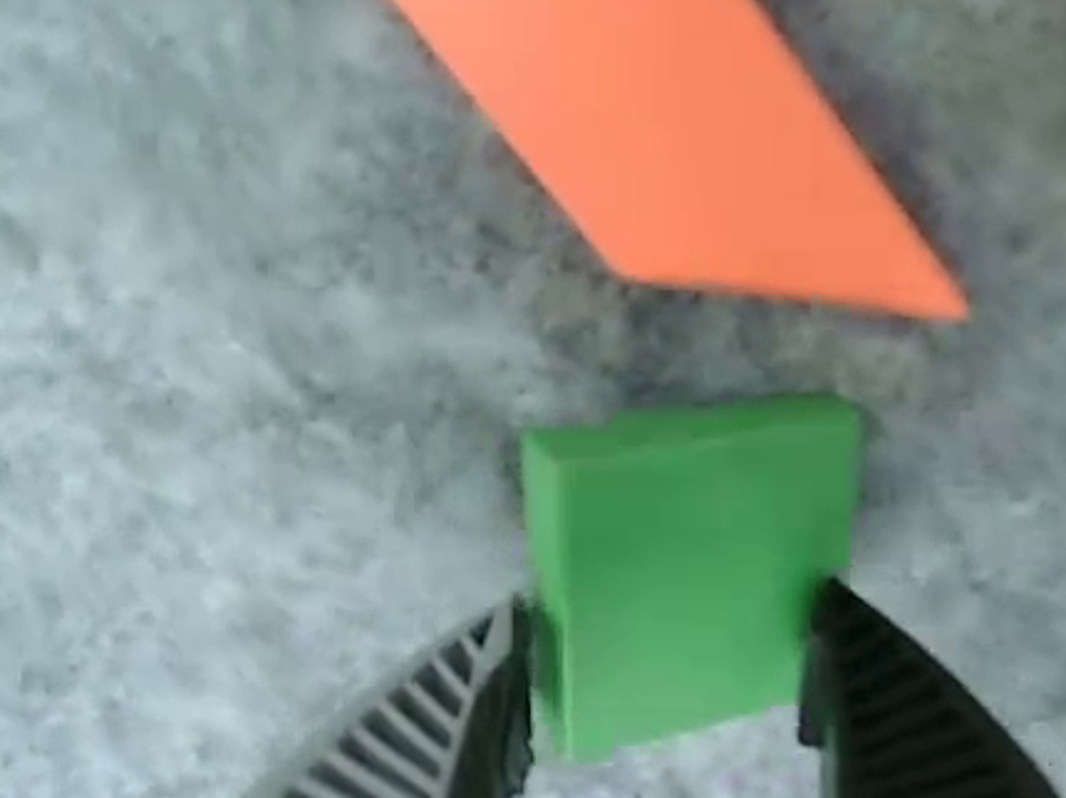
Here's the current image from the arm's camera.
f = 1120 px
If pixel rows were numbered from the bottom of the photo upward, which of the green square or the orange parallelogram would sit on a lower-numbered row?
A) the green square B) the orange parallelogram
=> A
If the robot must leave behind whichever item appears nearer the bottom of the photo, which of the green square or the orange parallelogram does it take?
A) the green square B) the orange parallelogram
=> B
